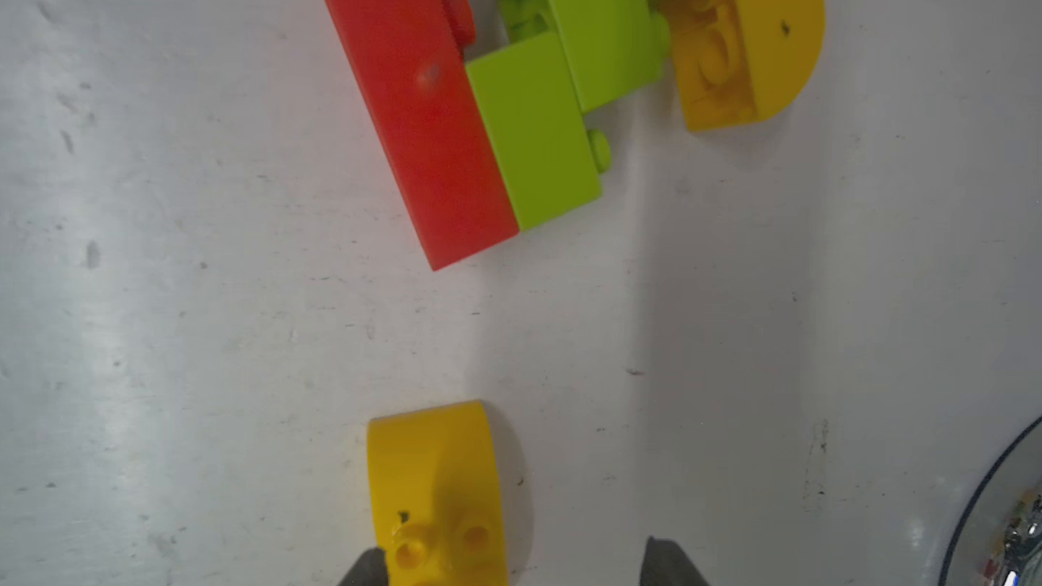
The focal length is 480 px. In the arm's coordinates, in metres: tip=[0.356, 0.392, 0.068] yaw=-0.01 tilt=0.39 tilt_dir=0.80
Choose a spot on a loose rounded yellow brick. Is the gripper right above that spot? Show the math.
Loose rounded yellow brick: at (439, 512)
Where the gripper would land: (460, 476)
Offset right in the image: about -0.006 m
Offset up in the image: about -0.008 m
Image right, in the arm's axes = (cos(yaw), sin(yaw)) = (cos(-0.01), sin(-0.01)) = (1.000, -0.010)
Image up, in the arm's axes = (-sin(yaw), cos(yaw)) = (0.010, 1.000)
Move = offset right * image right + offset up * image up = -0.006 * (1.000, -0.010) + (-0.008) * (0.010, 1.000) = (-0.006, -0.008) m
New position = tip + move = (0.356, 0.392) + (-0.006, -0.008) = (0.350, 0.384) m
Distance to move = sqrt((-0.006)^2 + (-0.008)^2) = 0.010 m
Lined up (within 0.02 m)? 0.010 < 0.02, so yes
